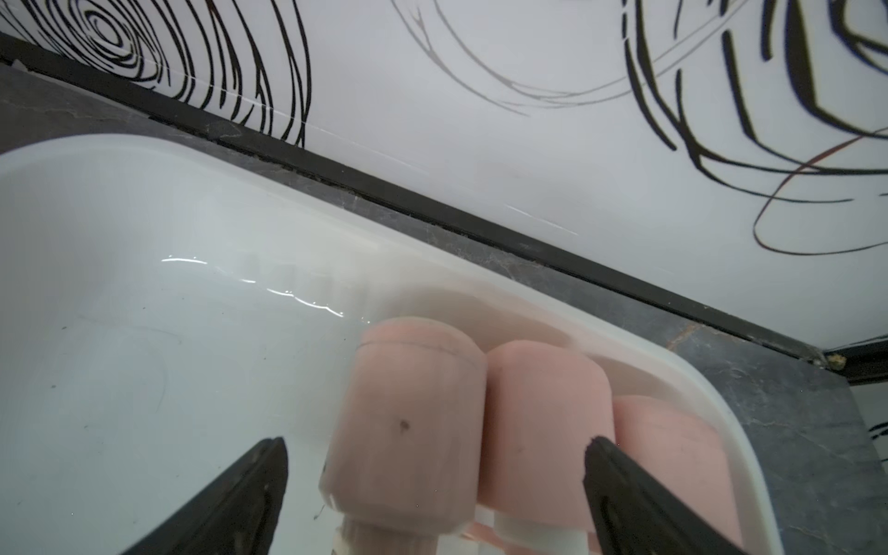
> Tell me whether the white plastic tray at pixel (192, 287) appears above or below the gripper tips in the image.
above
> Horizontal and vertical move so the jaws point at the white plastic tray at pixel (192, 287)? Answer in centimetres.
left 13.6 centimetres, up 0.5 centimetres
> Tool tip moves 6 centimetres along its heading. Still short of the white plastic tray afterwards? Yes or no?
yes
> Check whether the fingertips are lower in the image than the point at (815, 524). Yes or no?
no
